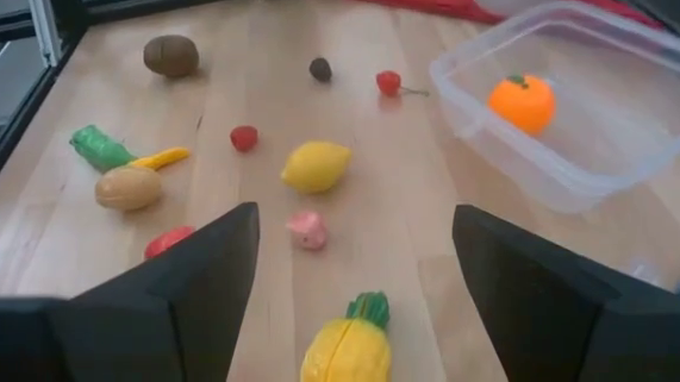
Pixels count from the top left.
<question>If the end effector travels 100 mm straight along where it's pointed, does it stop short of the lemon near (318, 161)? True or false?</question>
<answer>true</answer>
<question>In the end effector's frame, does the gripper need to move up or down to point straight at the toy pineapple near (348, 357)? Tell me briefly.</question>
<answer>Go down.</answer>
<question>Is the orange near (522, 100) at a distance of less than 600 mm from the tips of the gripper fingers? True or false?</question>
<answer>true</answer>
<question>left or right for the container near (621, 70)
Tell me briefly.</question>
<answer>I'd say right.</answer>
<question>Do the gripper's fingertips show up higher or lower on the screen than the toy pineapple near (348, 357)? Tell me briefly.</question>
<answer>The gripper's fingertips are higher in the frame.</answer>
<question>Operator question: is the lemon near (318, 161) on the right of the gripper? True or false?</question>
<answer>false</answer>
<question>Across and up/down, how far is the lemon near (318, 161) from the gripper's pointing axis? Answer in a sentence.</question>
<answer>The gripper should go 14 mm to the left and 53 mm down.</answer>
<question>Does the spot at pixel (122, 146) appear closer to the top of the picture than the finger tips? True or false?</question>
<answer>True.</answer>
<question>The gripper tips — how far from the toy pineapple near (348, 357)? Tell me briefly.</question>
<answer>About 135 mm.</answer>
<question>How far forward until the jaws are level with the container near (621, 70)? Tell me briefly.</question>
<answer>294 mm or so.</answer>
